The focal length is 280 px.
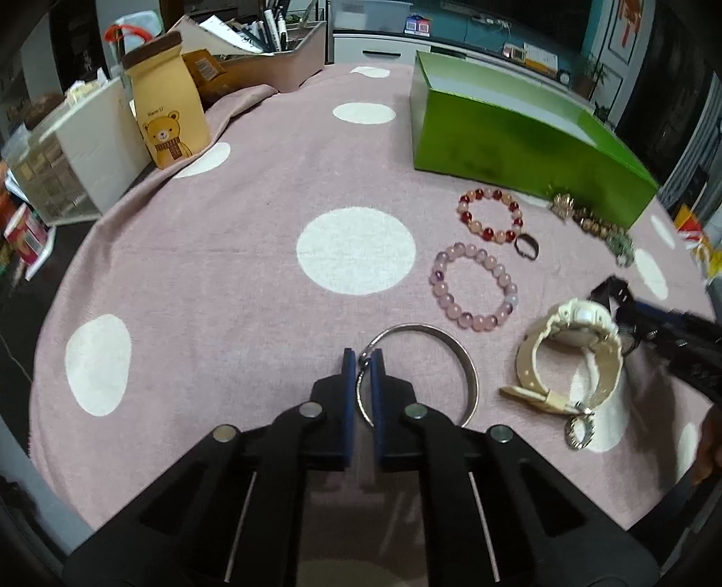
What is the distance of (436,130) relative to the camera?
7.12 inches

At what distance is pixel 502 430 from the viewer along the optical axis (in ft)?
0.22

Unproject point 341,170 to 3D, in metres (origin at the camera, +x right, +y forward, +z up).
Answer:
(-0.016, 0.210, 0.093)

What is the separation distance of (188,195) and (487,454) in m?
0.25

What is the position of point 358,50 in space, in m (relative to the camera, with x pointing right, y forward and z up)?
(-0.018, 1.259, 1.462)

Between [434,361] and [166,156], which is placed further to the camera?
[166,156]

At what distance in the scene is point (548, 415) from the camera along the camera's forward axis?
0.12 m

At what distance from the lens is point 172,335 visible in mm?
129

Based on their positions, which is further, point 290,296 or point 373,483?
point 290,296

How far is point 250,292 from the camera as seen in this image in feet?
0.48

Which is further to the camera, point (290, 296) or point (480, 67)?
point (480, 67)

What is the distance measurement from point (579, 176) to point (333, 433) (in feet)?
0.89

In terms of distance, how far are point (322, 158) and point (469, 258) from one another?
14.7 cm

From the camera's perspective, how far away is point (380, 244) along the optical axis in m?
0.17

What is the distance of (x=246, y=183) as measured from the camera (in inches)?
7.81

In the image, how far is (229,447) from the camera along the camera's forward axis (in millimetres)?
61

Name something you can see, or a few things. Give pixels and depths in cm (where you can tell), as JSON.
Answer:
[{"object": "red bead bracelet", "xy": [490, 217]}, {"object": "small dark ring", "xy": [527, 247]}, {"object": "cream watch", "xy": [573, 343], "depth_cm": 12.7}, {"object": "small silver ring", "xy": [578, 431]}, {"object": "yellow bear bag", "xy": [165, 118], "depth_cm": 17.4}, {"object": "silver bangle", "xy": [456, 343]}]

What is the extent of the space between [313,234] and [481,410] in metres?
0.14
